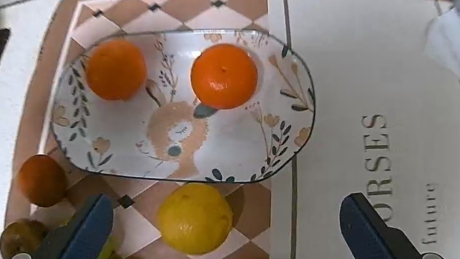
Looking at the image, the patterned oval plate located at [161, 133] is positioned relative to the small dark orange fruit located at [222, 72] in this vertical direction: down.
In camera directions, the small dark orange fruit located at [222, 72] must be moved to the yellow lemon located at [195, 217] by 0.8 inches left, 4.5 inches down and 1.8 inches back.
